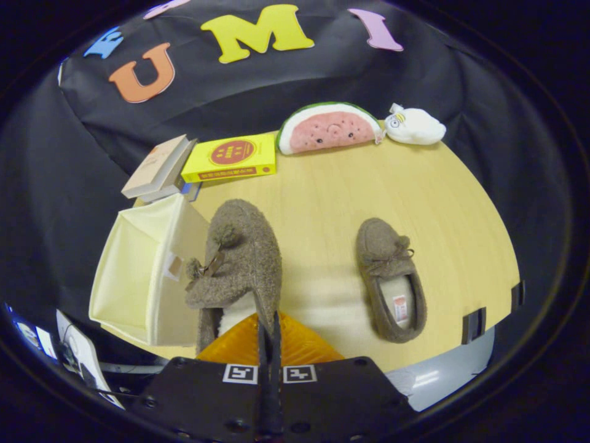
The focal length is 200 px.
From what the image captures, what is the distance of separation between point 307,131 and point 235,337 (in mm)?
513

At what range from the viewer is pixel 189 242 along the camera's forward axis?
279 mm

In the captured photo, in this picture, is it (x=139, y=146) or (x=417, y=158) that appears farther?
(x=139, y=146)

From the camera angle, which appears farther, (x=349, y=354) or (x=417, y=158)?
(x=417, y=158)

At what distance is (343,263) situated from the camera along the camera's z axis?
13.15 inches

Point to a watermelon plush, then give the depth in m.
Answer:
[328,127], 0.458 m

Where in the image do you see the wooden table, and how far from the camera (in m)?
(327, 196), 0.430 m

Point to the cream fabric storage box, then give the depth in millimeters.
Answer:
(133, 271), 310 millimeters

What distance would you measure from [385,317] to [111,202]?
3.866 ft

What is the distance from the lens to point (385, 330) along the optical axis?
213 mm

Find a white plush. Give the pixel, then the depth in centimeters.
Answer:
(414,125), 42.6 centimeters

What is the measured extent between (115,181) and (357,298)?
1168 millimetres

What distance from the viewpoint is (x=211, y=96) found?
581 mm

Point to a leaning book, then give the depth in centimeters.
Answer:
(158,167), 46.8 centimeters

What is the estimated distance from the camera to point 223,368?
0.057 metres

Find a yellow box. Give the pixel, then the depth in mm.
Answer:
[230, 157], 500 mm

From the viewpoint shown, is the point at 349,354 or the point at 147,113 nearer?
the point at 349,354

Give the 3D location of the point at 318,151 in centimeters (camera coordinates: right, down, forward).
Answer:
(7.0, -22.7, 53.1)

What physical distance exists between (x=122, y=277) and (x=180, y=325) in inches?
8.26

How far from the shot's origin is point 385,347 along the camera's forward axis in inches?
9.04

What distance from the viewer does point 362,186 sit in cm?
43.2

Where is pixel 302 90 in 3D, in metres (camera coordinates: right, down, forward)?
(0.043, -0.582, 0.607)

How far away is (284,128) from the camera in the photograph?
484 mm
